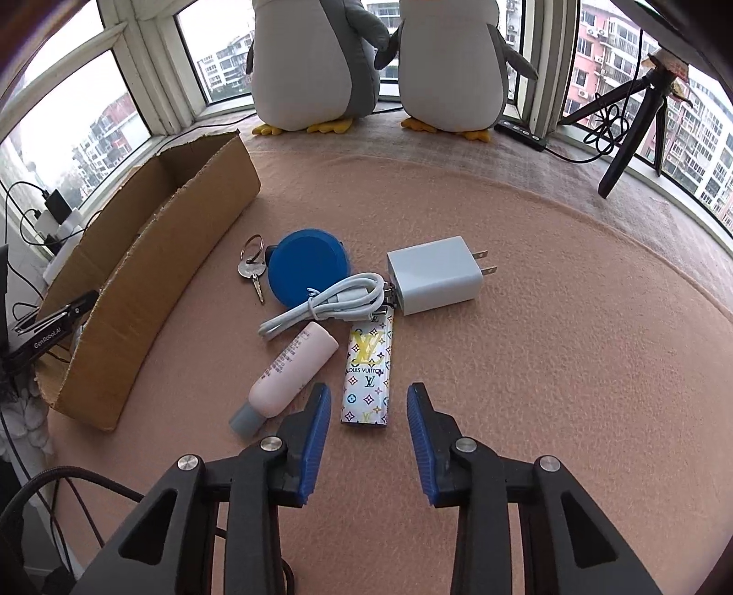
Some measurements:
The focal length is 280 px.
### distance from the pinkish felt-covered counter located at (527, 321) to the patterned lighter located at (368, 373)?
~10.0 centimetres

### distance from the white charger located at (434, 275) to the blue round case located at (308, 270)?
~7.0 centimetres

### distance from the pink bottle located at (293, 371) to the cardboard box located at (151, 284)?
~12.5 centimetres

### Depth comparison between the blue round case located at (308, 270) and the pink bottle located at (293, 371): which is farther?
the blue round case

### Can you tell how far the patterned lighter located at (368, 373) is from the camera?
~13.7 centimetres

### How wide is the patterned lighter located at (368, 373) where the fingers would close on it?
~2.2 centimetres

